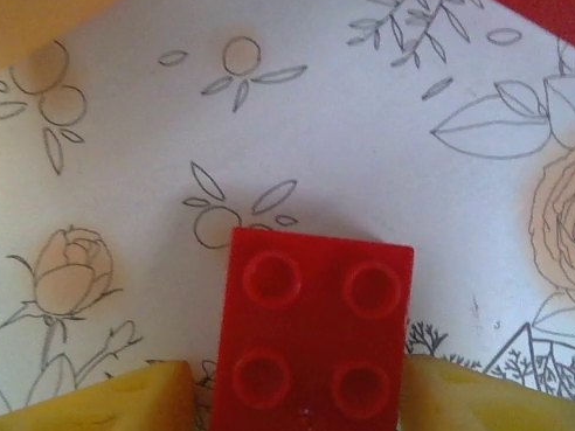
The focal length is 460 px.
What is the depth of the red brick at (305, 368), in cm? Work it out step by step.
Actual size: about 3.1 cm
Edges: (217, 359), (401, 378)
Size in the image = sqrt((401 - 217)^2 + (378 - 359)^2) = 185 px
Distance from the camera = focal length * actual size / size in the image = 460 * 3.1 / 185 = 7.7 cm
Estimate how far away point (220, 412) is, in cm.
7.7
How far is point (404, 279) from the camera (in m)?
0.077
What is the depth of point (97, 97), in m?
0.096
